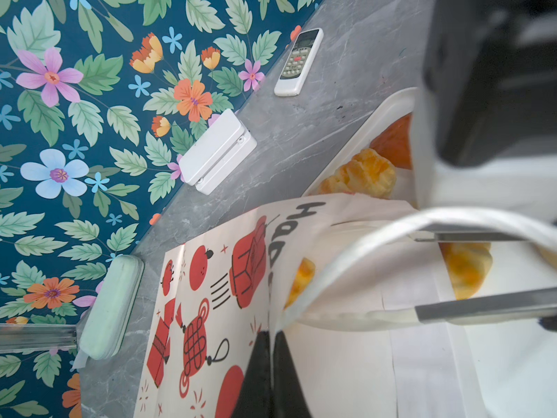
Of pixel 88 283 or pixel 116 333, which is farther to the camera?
pixel 88 283

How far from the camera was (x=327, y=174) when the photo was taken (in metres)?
0.326

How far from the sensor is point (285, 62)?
47.9cm

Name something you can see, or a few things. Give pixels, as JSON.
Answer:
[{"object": "paper bag", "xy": [212, 289]}]

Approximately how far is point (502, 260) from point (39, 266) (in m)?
0.720

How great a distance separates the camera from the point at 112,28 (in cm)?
35.3

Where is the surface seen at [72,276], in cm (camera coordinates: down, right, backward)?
(13.7, -45.2, -49.8)

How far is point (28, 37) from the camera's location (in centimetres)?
30.9

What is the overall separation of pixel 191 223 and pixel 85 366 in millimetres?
351

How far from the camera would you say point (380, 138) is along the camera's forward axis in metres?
0.281

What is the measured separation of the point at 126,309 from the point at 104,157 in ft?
0.885

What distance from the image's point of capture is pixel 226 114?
1.385ft

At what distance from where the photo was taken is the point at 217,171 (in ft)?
1.399

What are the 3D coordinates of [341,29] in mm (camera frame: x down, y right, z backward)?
(-305, 114, -431)

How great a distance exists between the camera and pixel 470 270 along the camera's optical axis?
0.186m

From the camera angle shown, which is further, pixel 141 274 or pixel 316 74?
pixel 141 274

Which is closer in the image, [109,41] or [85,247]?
[109,41]

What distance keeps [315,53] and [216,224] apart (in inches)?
13.50
